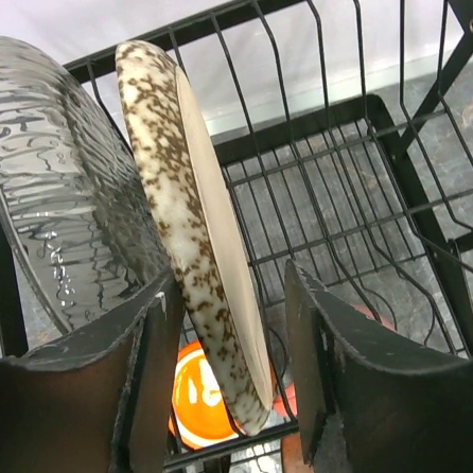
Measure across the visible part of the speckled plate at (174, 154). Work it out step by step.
True size ≈ 14.6 cm
Edges: (136, 42), (264, 423)
Size in the image = √((264 - 136)² + (423 - 42)²) = 402 px
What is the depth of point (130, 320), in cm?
9.2
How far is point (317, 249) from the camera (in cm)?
42.4
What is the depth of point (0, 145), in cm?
11.4
